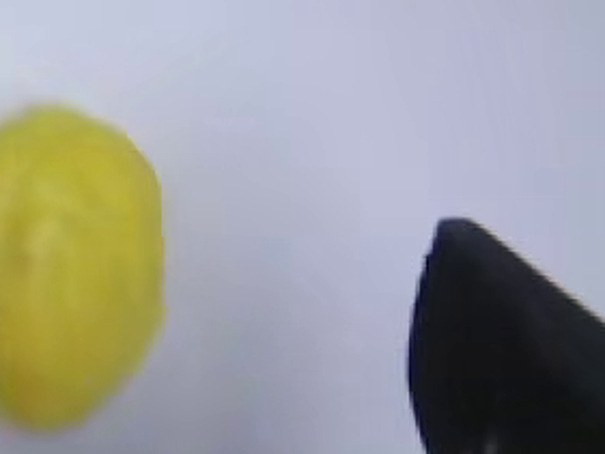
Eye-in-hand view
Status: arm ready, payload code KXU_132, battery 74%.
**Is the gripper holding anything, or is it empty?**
it looks empty

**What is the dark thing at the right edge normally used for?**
gripping objects

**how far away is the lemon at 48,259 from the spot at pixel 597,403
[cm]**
The estimated distance from the lemon at 48,259 to the spot at pixel 597,403 is 16.7 centimeters.

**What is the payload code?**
The payload code is KXU_132.

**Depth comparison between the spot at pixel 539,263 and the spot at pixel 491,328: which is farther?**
Ranking the spot at pixel 539,263 and the spot at pixel 491,328 by depth, the farther comes out as the spot at pixel 539,263.

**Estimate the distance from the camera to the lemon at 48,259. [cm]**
Seen from the camera, the lemon at 48,259 lies at a depth of 23.5 centimeters.

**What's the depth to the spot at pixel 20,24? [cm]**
The distance from the camera to the spot at pixel 20,24 is 28.2 centimeters.

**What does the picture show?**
A blurry yellow, rounded object that looks like a lemon lies on a pale surface, with a black gripper finger at the lower right.

